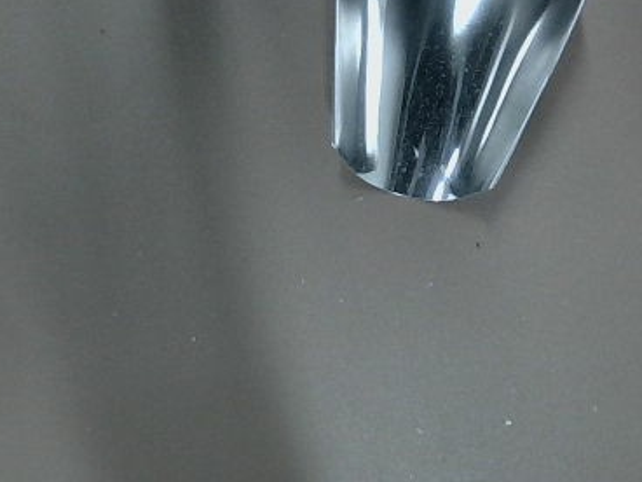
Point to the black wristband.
I don't see any black wristband in this image.
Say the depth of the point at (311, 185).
Roughly 0.350 m.
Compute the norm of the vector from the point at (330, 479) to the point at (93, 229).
Roughly 0.151 m.
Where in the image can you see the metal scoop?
(464, 6)
